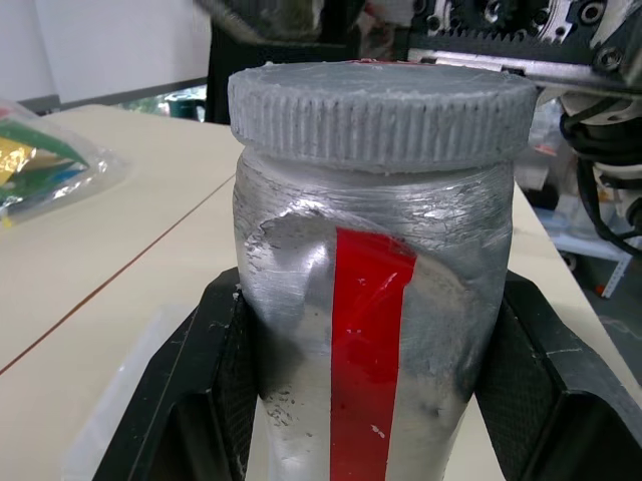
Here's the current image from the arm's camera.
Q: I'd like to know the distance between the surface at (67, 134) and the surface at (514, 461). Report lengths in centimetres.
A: 46.0 cm
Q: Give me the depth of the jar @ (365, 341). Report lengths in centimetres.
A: 6.3 cm
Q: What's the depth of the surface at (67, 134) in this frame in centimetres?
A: 39.5 cm
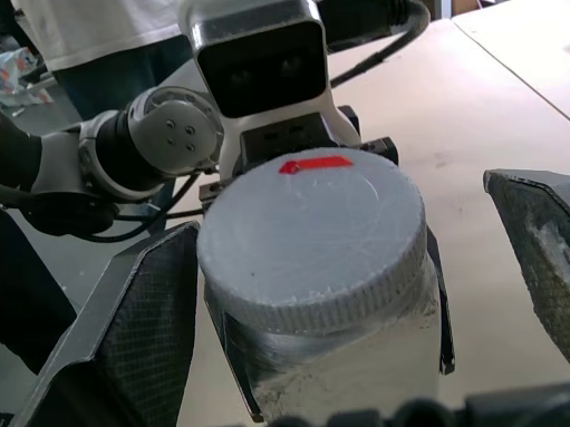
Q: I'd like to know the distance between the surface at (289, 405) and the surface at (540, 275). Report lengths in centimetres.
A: 5.4 cm
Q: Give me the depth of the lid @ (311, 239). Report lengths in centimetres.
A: 8.4 cm
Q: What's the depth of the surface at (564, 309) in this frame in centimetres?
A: 7.0 cm
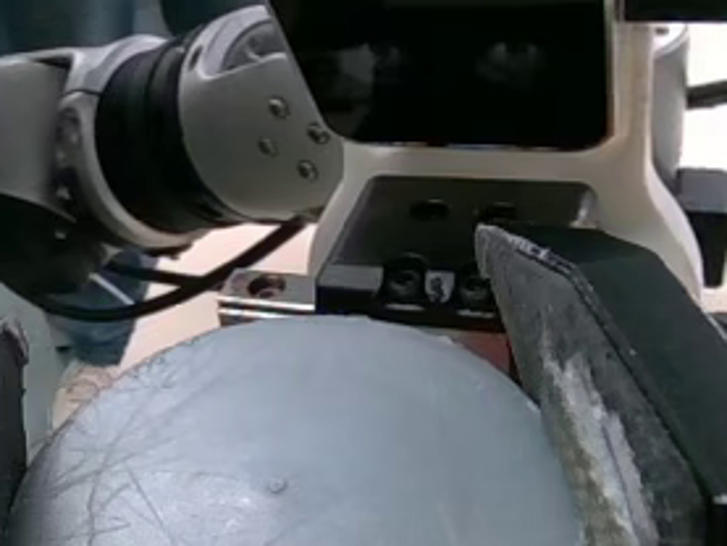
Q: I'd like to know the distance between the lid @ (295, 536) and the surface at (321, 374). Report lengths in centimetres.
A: 1.6 cm
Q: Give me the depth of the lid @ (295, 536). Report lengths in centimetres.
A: 8.1 cm
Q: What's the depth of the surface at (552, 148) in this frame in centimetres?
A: 15.6 cm
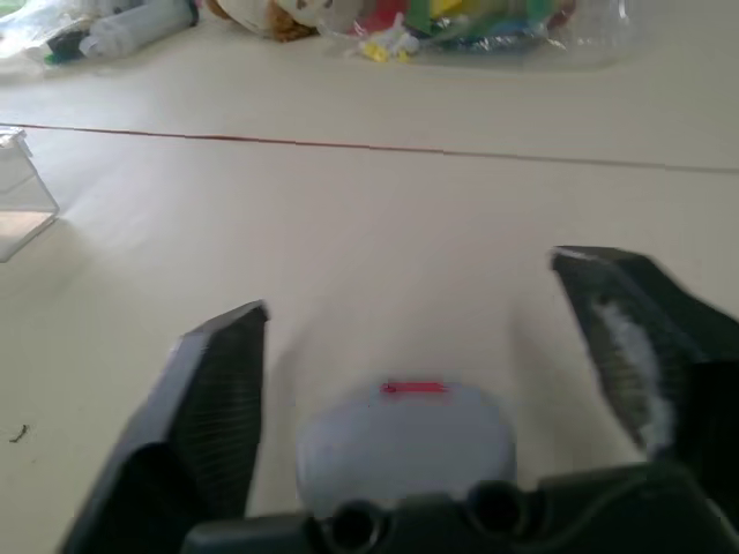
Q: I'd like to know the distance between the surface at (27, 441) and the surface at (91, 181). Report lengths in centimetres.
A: 15.3 cm
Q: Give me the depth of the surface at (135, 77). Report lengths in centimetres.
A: 35.6 cm
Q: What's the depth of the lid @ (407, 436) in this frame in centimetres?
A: 8.8 cm
